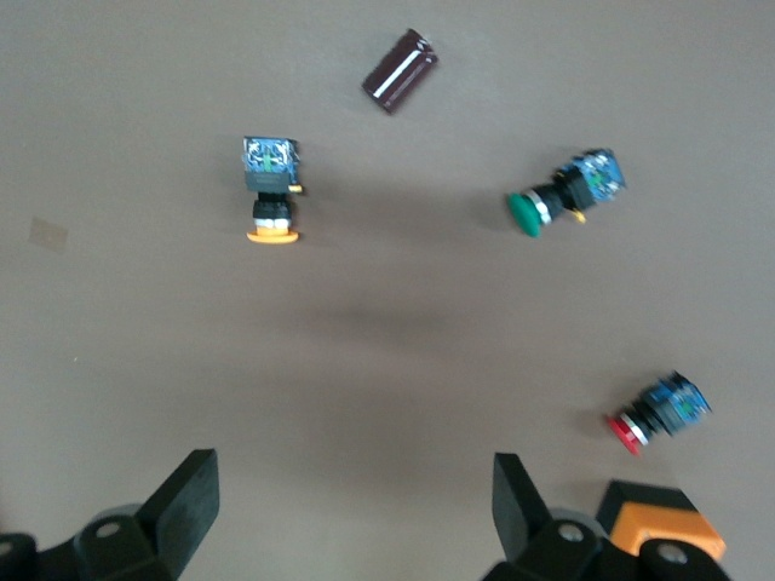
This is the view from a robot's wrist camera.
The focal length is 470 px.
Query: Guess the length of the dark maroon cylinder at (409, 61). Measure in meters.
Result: 0.051 m
